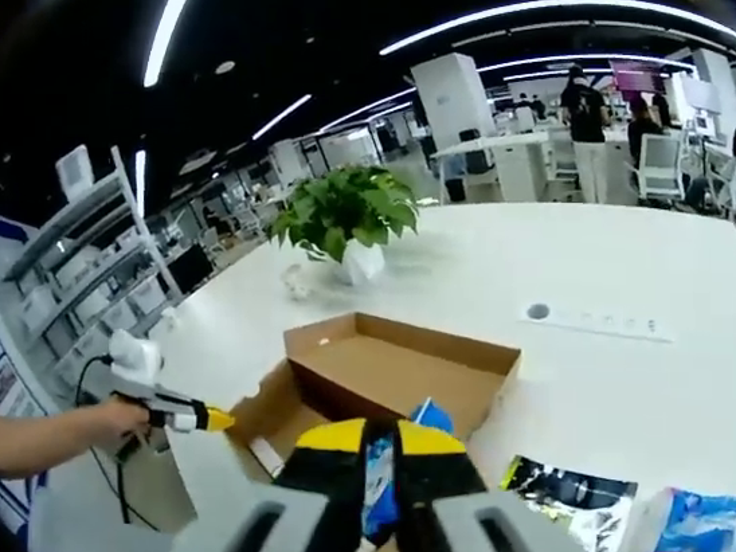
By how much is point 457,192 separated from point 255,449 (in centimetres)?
404.6

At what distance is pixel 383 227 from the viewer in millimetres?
669

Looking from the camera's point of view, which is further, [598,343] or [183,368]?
[183,368]

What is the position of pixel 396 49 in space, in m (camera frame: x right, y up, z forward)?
(0.390, 3.497, 3.306)

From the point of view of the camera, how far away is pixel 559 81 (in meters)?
3.878

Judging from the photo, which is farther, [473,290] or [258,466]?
[473,290]

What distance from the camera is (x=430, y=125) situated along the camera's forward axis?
5054 millimetres

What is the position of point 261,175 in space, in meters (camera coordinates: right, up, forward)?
(-2.427, 2.297, 5.841)

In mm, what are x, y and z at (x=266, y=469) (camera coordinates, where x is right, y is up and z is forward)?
(-138, -253, 295)

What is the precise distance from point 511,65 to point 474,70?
0.976 m

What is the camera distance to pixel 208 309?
104.3 centimetres

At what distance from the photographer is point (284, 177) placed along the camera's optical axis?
233.17 inches

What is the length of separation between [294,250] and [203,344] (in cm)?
63.9

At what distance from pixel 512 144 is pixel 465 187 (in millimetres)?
1504

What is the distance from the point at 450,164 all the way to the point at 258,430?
430.1cm

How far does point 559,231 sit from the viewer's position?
0.621m

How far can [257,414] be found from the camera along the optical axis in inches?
14.43

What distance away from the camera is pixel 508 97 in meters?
4.780

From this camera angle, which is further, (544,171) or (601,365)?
(544,171)

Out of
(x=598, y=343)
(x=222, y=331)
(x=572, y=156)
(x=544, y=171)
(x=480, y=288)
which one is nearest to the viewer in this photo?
(x=598, y=343)

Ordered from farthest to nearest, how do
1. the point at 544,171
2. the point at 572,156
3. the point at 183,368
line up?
the point at 544,171 → the point at 572,156 → the point at 183,368

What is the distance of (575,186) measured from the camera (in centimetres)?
234.9

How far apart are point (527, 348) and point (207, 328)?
3.091 feet
